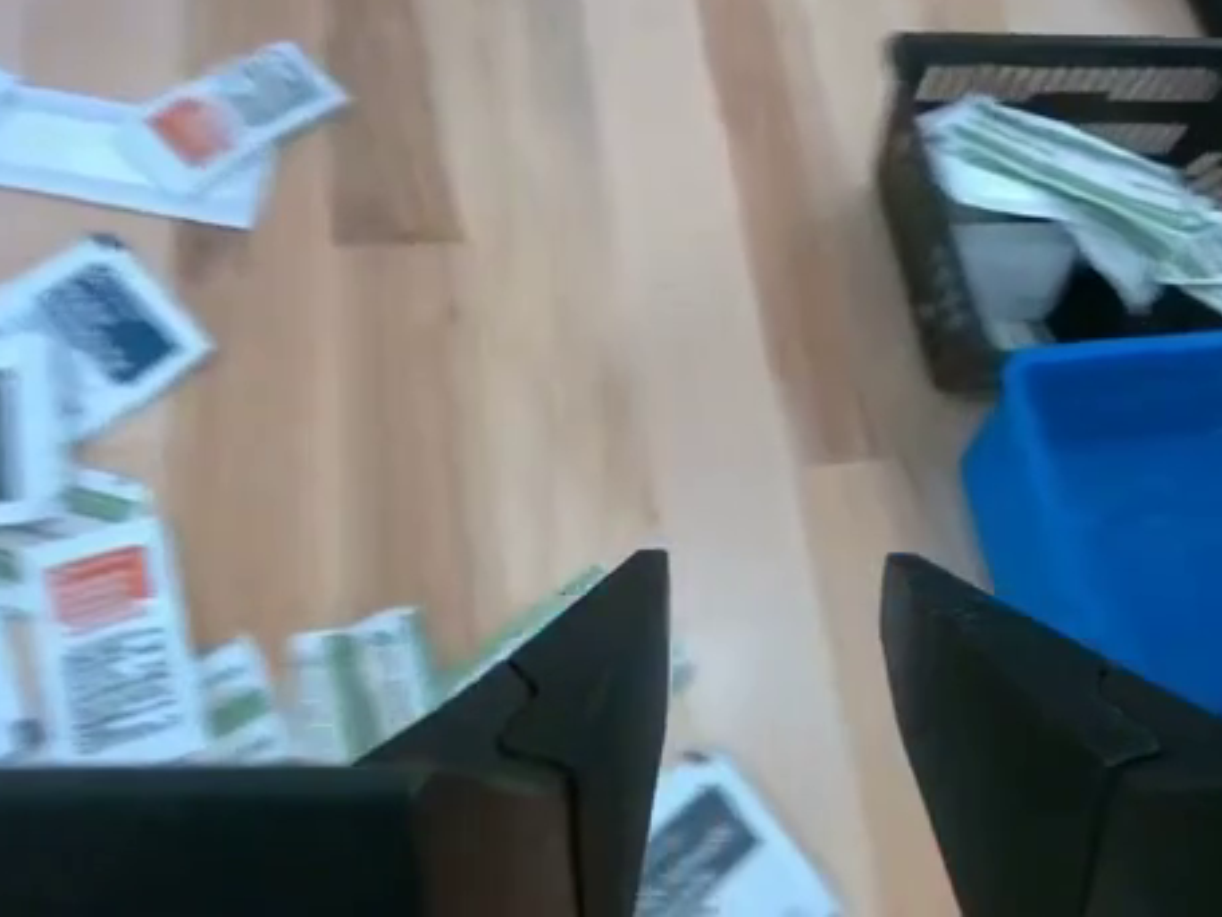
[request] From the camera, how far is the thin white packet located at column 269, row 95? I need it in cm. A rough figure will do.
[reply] 28
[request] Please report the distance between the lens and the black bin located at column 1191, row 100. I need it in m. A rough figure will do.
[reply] 0.31
